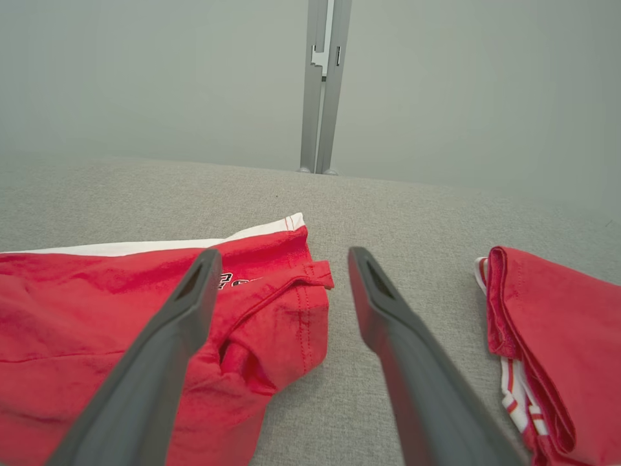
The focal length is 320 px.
Please tell me the depth of the leg hem at pixel (304, 323) as seen from the camera. Reply in plain English.
The depth of the leg hem at pixel (304, 323) is 19.2 cm.
i need the depth for the spot at pixel (483, 144)
Reply in plain English.
From the viewpoint of this photo, the spot at pixel (483, 144) is 72.6 cm away.
Between the spot at pixel (473, 169) and the spot at pixel (388, 219), which is further from where the shot was taken? Reply in plain English.
From the camera's viewpoint, the farther of the spot at pixel (388, 219) and the spot at pixel (473, 169) is the spot at pixel (473, 169).
